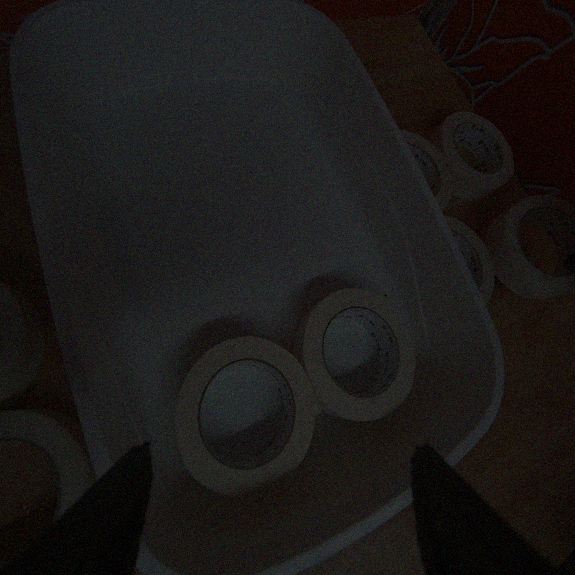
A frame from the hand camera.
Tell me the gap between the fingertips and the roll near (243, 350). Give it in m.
Approximately 0.183 m.
